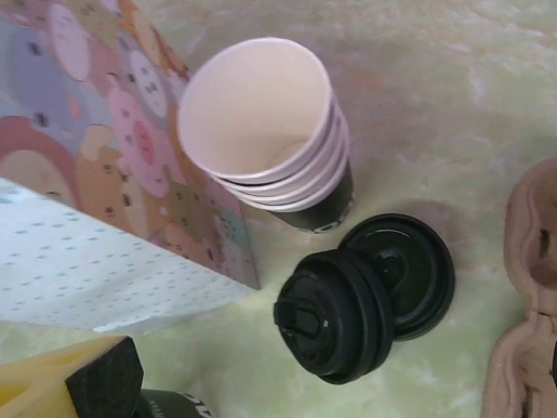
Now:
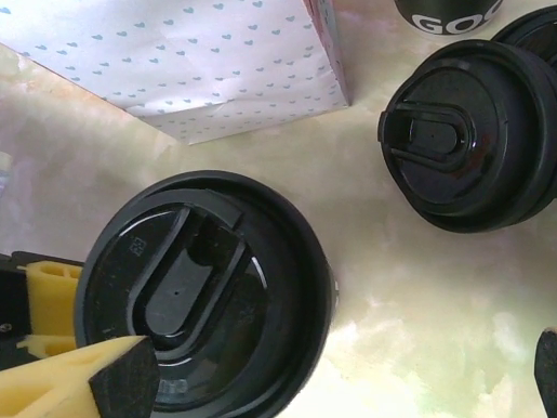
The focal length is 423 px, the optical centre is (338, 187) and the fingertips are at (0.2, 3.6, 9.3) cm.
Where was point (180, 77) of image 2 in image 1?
[129, 308]
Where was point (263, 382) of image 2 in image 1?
out of view
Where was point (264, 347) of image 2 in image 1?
out of view
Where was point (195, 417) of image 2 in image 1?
out of view
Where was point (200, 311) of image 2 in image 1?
out of view
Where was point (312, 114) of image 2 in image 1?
[232, 301]
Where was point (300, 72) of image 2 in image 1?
[212, 288]
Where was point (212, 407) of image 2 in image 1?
out of view
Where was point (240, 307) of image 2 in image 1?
out of view
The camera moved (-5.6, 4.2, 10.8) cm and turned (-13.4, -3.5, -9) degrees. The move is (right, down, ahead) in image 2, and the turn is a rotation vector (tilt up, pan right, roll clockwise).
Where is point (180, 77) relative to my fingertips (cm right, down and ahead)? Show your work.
In image 1: (129, 308)
Lens distortion: small
With the camera's turn undone = (129, 308) rotated by (13.4, 3.5, 9) degrees = (158, 175)
Parallax in y = 175 - 77 = 98 px
Pixels from centre = 175 - 187 = -12 px
Depth = (focal length * move down - pixels from centre * move ahead) / parallax = (423 * 4.2 - (-12) * 10.8) / 98 = (1776.6 - (-129.6)) / 98 = 1906.2 / 98 = 19.5 cm
Right of the camera = (x - centre x) * depth / focal length = (180 - 338) * 19.5 / 423 = -7.3 cm
Down from the camera = (y - centre y) * depth / focal length = (77 - 187) * 19.5 / 423 = -5.1 cm
From the fingertips = (right, down, depth) - fingertips = (-7.3, -5.1, 19.5) - (0.2, 3.6, 9.3) = (-7.5, -8.7, 10.2) cm
Between the fingers? no
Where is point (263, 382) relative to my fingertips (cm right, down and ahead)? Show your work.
In image 1: out of view, so can't triangulate
Estimated depth ~ 12.6 cm
Right of the camera = (x - centre x) * depth / focal length = (263 - 338) * 12.6 / 423 = -2.2 cm
Down from the camera = (y - centre y) * depth / focal length = (382 - 187) * 12.6 / 423 = 5.8 cm
From the fingertips = (right, down, depth) - fingertips = (-2.2, 5.8, 12.6) - (0.2, 3.6, 9.3) = (-2.4, 2.2, 3.3) cm
Between the fingers? no
